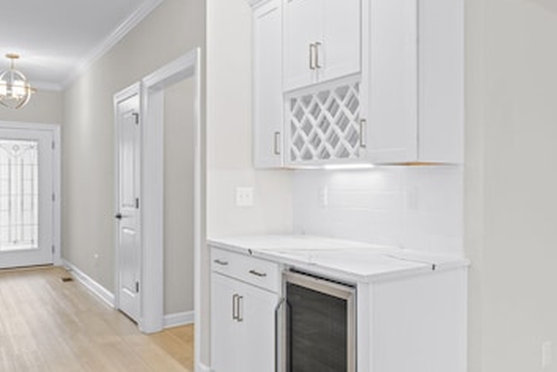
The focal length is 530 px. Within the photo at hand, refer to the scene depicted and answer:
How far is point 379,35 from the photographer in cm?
239

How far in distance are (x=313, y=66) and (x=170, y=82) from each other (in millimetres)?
1893

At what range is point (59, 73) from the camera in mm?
7615

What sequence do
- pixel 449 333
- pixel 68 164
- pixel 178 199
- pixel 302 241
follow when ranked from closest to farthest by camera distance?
pixel 449 333 → pixel 302 241 → pixel 178 199 → pixel 68 164

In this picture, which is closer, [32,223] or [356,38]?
[356,38]

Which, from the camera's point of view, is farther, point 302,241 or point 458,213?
point 302,241

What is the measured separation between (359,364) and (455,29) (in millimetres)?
1520

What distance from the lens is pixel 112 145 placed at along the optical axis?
571 cm

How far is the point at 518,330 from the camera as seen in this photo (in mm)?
2436

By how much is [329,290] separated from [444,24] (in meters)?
1.28

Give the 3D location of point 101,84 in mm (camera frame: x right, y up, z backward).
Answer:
(-1868, 1107, -6161)

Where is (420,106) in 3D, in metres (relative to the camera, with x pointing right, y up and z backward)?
(0.61, 0.34, -2.23)

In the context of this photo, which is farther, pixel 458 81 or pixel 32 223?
pixel 32 223

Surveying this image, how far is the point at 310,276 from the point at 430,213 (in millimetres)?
676

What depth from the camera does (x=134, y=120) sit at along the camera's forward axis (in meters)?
5.02

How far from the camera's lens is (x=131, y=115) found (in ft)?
16.7

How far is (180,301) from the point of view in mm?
4879

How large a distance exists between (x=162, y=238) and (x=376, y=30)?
9.71 feet

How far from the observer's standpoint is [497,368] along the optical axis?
2.36 meters

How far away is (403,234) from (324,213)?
2.51ft

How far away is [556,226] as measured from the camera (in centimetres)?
261

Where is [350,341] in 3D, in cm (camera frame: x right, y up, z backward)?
(29, -61, -212)

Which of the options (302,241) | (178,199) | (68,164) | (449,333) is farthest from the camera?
(68,164)
